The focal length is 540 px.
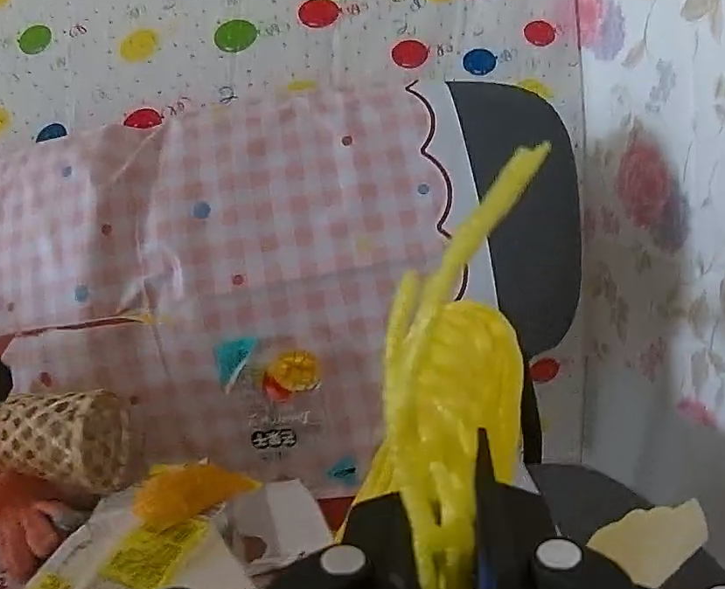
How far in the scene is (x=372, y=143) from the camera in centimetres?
46.8

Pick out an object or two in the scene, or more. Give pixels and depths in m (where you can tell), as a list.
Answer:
- orange glove (14, 514): 0.366 m
- yellow foam net (451, 365)
- yellow-labelled plastic bag (128, 566): 0.282 m
- pale scrap (652, 536)
- clear fruit wrapper (276, 383)
- woven bamboo basket (58, 440): 0.376 m

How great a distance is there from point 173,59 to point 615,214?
1.988 feet

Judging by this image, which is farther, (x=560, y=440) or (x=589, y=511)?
(x=560, y=440)

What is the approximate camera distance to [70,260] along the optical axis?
44.1 cm

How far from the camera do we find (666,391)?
59.7 cm

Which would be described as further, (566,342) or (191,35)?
(566,342)

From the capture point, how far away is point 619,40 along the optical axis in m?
0.590

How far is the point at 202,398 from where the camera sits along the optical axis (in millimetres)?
467

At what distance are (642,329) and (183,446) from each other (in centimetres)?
56.9

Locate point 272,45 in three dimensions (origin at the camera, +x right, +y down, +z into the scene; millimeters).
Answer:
(-118, -304, 609)

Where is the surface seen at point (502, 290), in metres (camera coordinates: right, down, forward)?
(0.120, -0.004, 0.453)

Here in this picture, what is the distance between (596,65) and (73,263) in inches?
26.80

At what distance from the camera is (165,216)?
0.455 m

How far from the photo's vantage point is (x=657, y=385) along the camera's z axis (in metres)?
0.616

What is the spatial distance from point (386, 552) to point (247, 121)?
45.6 centimetres

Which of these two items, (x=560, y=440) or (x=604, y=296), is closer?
(x=604, y=296)

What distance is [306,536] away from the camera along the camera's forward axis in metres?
0.362
